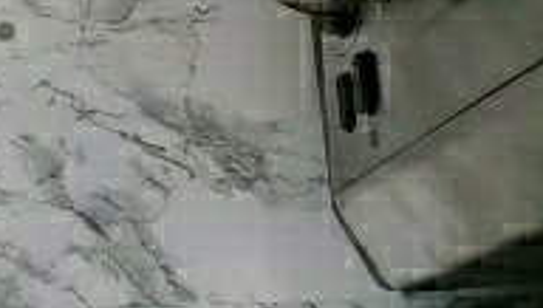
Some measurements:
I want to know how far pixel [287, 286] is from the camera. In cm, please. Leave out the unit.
26.6
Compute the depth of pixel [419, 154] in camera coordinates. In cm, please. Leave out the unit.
19.6
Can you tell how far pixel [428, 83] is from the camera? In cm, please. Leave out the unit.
18.9
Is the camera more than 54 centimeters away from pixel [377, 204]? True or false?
false
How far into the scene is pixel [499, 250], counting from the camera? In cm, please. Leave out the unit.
18.8
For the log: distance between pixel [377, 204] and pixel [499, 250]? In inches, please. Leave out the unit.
1.6
